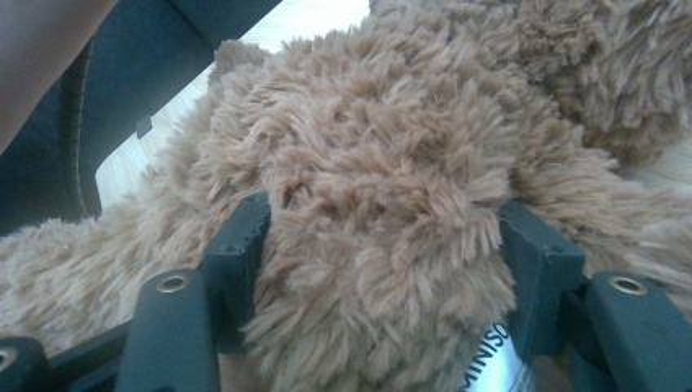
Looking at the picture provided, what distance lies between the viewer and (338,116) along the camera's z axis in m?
0.09

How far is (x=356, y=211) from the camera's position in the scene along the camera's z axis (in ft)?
0.25

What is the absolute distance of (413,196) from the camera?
0.252 ft

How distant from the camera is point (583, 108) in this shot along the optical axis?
4.50 inches

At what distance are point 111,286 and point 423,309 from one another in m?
0.08

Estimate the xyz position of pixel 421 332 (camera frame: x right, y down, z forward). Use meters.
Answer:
(0.016, 0.028, 0.073)

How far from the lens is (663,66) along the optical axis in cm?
10.7

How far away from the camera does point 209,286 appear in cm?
7.0

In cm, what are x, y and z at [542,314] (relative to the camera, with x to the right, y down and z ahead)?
(4.0, 2.4, 7.1)

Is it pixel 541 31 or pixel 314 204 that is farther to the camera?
pixel 541 31

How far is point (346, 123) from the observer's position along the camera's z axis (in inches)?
3.40

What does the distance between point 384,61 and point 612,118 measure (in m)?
0.09

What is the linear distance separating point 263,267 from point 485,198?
51mm

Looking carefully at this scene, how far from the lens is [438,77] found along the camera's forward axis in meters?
0.09

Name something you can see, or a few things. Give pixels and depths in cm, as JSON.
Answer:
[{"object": "small silver tag", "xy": [490, 363], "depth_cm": 7.6}]

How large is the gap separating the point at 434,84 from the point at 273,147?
4.3cm

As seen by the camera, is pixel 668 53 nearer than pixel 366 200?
No
